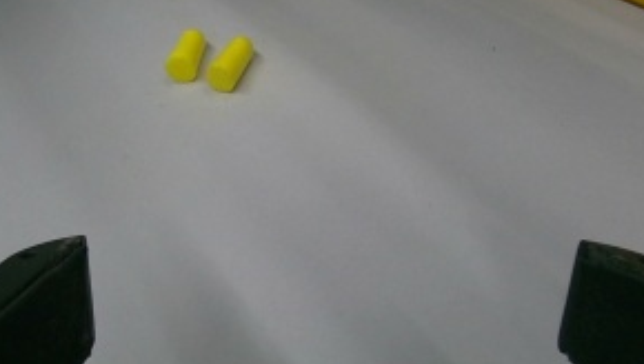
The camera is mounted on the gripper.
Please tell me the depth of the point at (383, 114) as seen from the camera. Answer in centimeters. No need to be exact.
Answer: 18 centimeters
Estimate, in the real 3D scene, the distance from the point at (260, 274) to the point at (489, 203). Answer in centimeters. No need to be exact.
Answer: 7 centimeters
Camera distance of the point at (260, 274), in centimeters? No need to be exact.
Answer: 14 centimeters
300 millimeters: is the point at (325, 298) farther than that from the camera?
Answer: nope
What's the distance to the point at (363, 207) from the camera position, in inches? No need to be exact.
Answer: 6 inches
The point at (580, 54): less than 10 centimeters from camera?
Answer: nope
